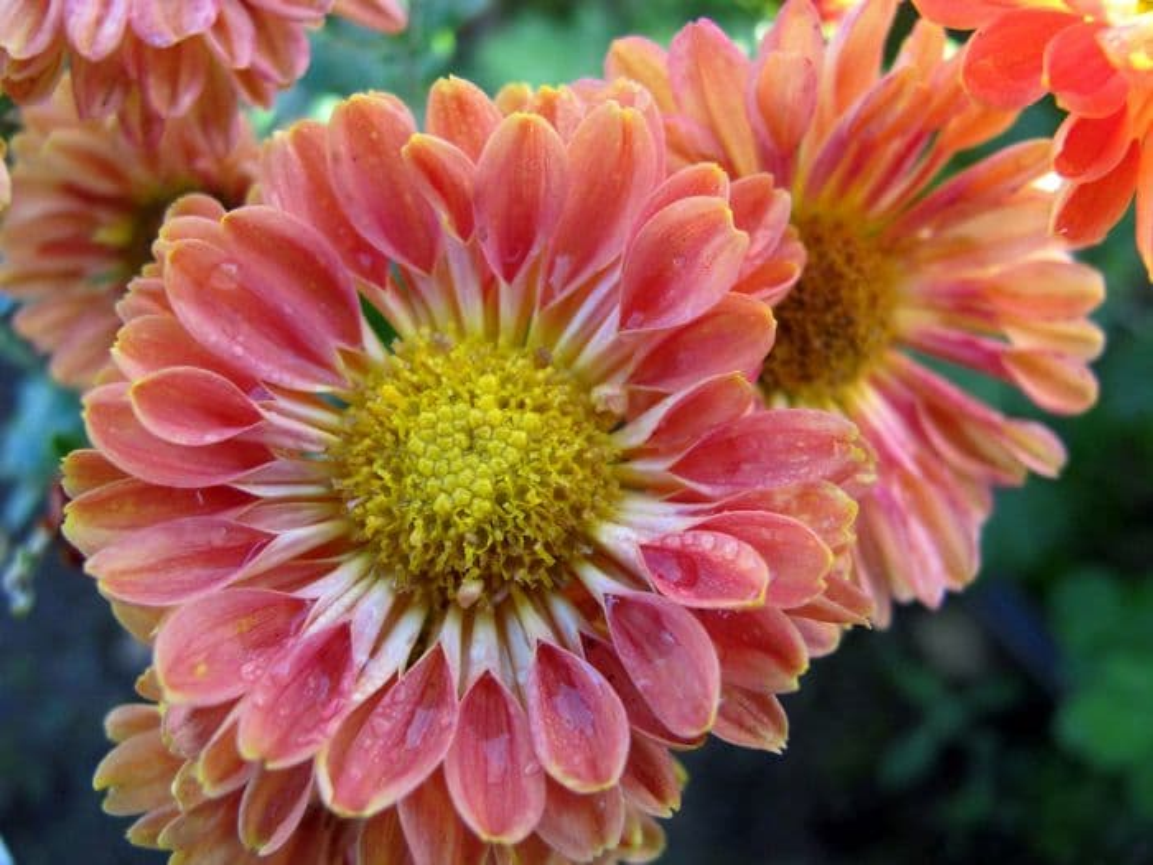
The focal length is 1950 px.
How wide does the hand have to open to take the chrysanthemum flower at (468, 457)?
2.2 in.
At what distance from the camera does the orange petal at (602, 193) appear?
5.7 in.
Tell me how far into the scene the pink petal at (774, 452) sits, measured from the camera.
5.6 in.
